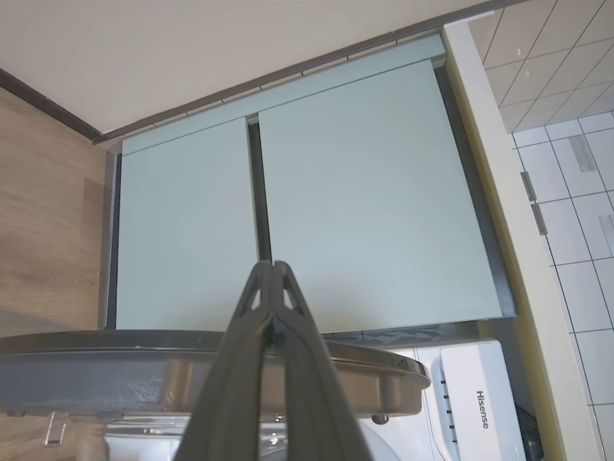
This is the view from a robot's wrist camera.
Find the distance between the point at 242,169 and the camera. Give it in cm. 67.3 cm
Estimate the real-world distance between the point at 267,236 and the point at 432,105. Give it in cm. 39.8 cm
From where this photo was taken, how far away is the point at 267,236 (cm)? 62.8 cm
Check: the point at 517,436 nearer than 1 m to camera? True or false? True
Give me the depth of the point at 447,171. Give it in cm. 57.7 cm
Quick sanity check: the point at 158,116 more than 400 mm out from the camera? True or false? True
